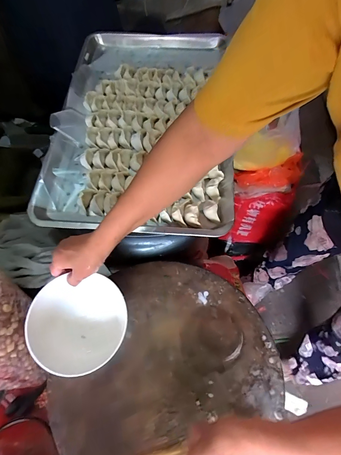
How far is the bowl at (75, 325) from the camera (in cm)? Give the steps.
Edge pixels: (67, 274), (67, 377)
Real size ≈ 17.0 cm
Size in the image = 377 − 274 = 103 px
Focal length ≈ 260 px
Depth = focal length × real size / size in the image = 260 × 17.0 / 103 = 42.9 cm
